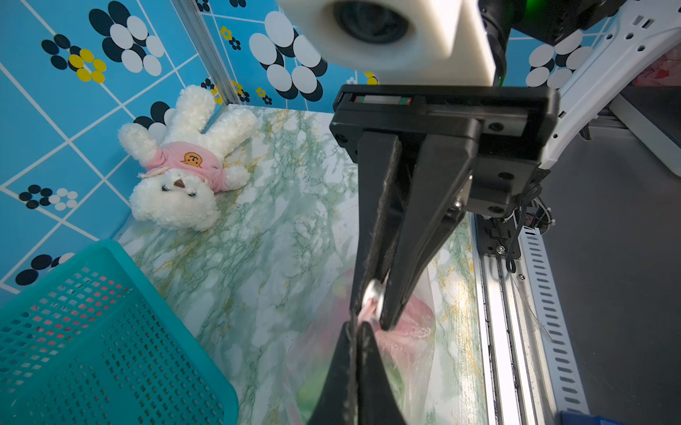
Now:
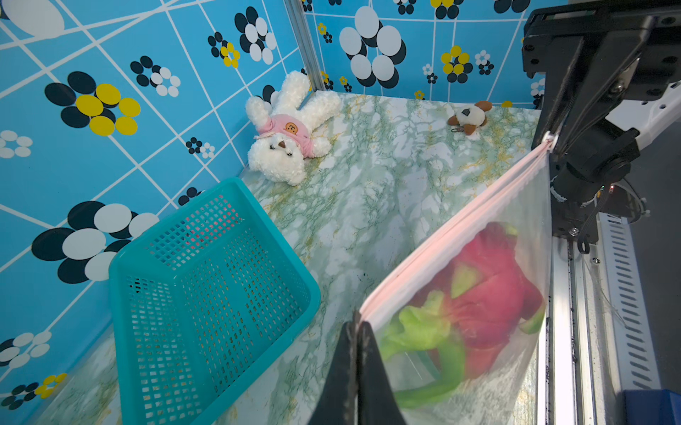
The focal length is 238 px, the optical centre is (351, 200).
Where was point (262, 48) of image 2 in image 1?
[142, 55]
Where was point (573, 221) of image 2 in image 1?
[499, 239]
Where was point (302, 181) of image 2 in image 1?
[215, 223]
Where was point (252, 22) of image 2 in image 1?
[121, 22]
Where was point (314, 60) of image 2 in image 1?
[221, 68]
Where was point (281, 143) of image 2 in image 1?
[178, 183]
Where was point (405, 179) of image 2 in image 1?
[339, 208]
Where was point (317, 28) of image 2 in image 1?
[220, 32]
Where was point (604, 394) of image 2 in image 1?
[545, 419]
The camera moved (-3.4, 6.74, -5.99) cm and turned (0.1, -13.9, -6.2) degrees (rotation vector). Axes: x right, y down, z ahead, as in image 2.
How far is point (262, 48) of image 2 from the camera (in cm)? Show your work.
In image 1: (142, 55)
Lens distortion: small, but non-square pixels can throw off triangulation
Depth by eye ≈ 67.4 cm
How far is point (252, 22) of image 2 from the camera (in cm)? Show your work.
In image 1: (121, 22)
Lens distortion: small, but non-square pixels can throw off triangulation
Depth by eye ≈ 62.9 cm
